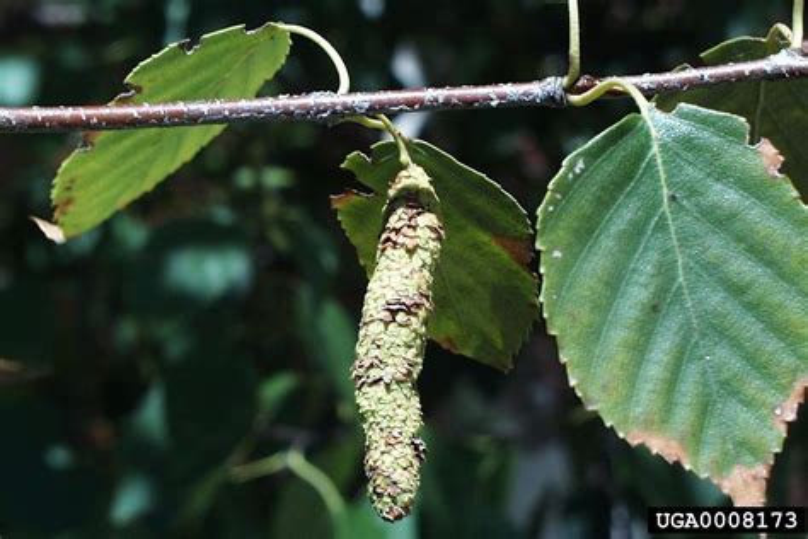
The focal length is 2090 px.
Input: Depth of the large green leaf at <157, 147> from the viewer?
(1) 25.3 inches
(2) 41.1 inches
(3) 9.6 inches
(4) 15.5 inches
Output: (3)
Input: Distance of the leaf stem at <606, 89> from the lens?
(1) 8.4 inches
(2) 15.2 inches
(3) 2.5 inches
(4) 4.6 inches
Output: (1)
